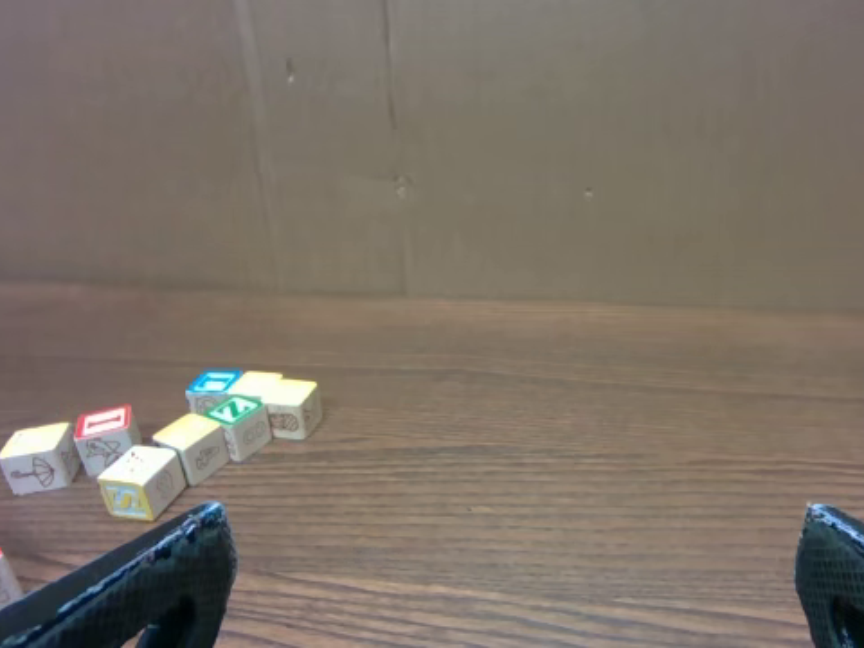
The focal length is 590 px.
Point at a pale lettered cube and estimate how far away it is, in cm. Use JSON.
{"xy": [143, 479], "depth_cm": 33.3}
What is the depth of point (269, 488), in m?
0.367
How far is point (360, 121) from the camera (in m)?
0.570
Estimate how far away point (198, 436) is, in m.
0.368
